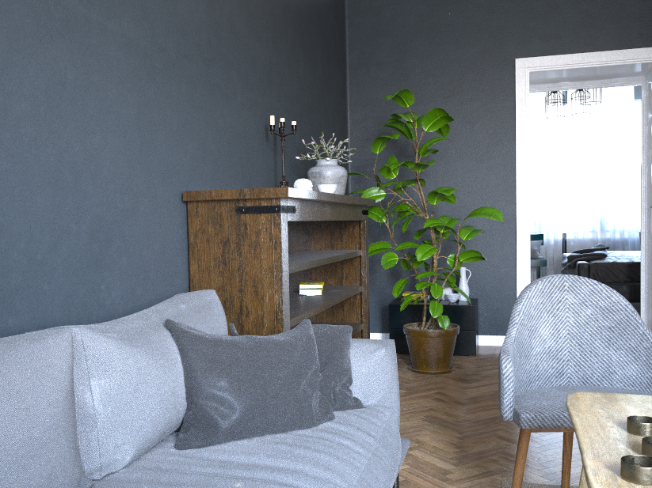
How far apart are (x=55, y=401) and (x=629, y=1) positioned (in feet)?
17.5

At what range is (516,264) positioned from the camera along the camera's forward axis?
565 cm

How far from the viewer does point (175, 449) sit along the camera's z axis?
6.16 ft

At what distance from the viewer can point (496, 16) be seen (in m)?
5.66

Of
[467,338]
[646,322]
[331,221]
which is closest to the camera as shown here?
[331,221]

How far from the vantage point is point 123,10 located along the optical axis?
2.46 meters

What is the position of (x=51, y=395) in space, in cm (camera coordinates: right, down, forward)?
(-57, 32, 144)

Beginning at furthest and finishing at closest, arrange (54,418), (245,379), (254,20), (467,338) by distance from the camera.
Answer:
(467,338), (254,20), (245,379), (54,418)

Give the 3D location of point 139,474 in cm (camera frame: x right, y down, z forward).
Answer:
(-46, 57, 169)

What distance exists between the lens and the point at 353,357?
245 centimetres

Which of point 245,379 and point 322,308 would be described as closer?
point 245,379

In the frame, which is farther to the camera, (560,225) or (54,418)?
(560,225)

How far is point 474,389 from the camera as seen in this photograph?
425 cm

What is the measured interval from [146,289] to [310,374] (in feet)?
2.64

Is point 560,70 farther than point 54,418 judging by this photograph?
Yes

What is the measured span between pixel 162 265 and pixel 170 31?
94 cm

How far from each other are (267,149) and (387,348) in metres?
1.81

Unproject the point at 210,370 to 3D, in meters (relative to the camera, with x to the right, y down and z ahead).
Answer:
(-0.32, 0.35, 1.93)

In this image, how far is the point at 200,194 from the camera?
283 centimetres

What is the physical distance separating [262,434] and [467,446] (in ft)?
4.88

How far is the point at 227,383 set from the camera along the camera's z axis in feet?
6.31

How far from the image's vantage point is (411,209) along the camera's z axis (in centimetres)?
483

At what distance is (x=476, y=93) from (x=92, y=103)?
404 cm
